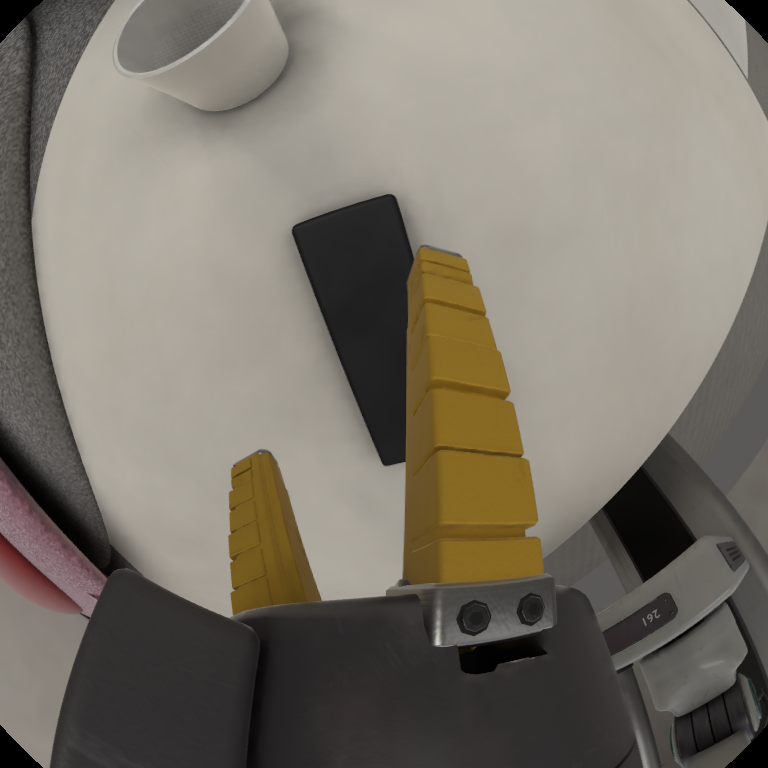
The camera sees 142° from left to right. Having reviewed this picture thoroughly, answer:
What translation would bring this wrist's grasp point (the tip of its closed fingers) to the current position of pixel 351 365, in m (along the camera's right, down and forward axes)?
(-0.022, -0.030, 0.048)

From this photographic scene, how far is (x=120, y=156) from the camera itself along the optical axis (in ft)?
0.387

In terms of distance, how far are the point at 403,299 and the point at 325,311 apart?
0.045 metres

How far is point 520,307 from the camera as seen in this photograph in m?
0.191

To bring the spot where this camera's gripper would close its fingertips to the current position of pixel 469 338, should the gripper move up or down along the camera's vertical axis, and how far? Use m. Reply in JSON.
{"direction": "up", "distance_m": 0.029}

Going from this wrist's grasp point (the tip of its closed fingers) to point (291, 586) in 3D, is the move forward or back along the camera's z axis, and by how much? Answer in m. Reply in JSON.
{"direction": "back", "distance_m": 0.066}

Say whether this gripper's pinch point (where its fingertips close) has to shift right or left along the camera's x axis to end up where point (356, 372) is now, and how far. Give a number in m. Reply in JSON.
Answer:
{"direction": "left", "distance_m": 0.019}

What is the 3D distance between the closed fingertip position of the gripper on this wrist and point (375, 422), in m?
0.070

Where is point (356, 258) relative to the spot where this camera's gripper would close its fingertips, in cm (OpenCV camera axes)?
(-1.7, -8.6, 1.7)

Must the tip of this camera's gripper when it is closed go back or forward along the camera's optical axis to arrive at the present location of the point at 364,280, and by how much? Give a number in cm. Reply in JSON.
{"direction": "forward", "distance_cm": 2.3}

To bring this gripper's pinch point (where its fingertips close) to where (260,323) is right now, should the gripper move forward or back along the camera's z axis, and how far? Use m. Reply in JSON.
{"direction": "forward", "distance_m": 0.050}

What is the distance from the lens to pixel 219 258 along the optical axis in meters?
0.167

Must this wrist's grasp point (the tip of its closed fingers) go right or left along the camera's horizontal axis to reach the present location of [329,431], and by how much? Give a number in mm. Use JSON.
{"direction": "left", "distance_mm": 44}

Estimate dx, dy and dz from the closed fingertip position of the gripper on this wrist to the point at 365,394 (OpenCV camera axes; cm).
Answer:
(-1.4, -1.2, 5.8)

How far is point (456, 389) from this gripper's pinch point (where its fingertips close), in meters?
0.086

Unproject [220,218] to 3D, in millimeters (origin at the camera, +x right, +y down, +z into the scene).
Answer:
(-101, -103, 154)

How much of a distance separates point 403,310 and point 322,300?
4.6 cm

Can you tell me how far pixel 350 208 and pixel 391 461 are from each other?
173mm

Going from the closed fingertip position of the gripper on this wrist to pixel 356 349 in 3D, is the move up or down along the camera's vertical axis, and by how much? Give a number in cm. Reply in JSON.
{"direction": "up", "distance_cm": 3.9}

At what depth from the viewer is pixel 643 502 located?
428mm
